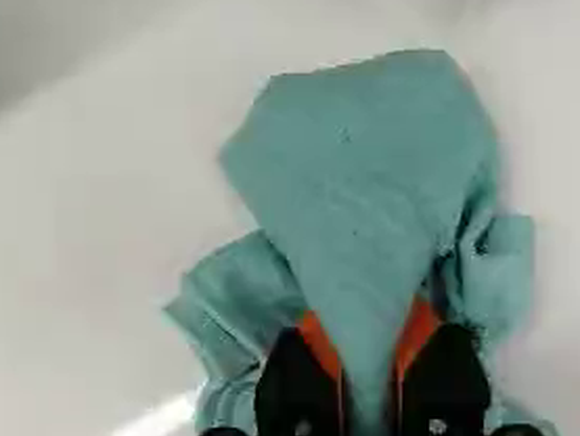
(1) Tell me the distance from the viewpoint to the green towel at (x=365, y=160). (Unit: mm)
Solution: 162 mm.
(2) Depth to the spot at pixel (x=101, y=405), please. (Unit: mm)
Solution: 238 mm.
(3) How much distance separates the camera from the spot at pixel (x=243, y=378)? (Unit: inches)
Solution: 7.3 in.
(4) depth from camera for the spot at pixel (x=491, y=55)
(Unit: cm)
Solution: 21.7 cm.
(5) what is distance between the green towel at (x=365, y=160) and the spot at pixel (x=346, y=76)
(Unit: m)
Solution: 0.035 m.
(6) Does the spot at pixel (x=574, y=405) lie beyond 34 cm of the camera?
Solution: No.
